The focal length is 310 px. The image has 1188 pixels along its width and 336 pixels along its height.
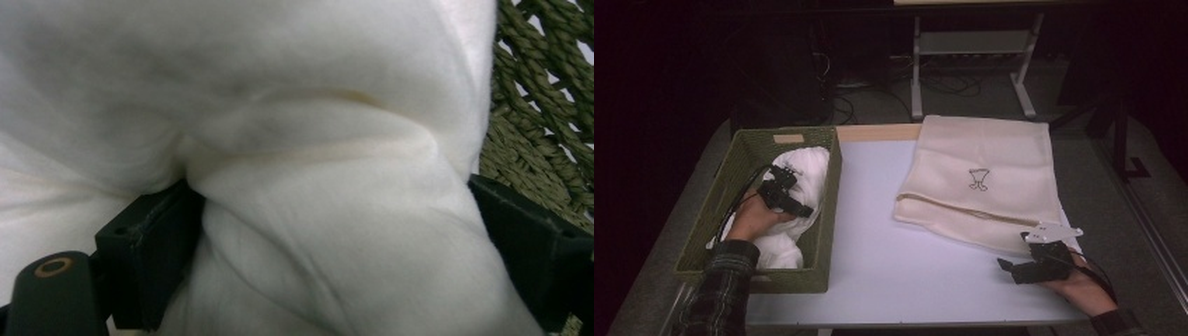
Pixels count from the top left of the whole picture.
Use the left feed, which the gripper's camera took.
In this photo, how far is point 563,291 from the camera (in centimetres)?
6.5

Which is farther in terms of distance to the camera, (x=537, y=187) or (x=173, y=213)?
(x=537, y=187)

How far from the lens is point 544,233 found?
6.6cm

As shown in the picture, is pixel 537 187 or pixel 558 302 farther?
pixel 537 187

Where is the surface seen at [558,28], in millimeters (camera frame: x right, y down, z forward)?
(77, -41, 89)

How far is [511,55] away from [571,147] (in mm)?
40

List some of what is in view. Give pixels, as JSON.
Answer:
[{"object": "white stuffing", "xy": [308, 210]}]

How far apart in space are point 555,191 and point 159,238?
0.468ft

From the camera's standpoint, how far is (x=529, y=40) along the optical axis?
0.097m

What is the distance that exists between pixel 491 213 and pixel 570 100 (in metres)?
0.055

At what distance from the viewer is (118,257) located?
64 millimetres

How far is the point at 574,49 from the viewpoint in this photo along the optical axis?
0.291 ft

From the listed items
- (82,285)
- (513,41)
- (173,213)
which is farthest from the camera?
(513,41)

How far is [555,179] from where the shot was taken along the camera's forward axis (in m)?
0.118

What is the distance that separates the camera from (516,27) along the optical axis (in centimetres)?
9.8

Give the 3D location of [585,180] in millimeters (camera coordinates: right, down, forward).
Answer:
(109, 5, 114)

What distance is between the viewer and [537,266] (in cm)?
6.7
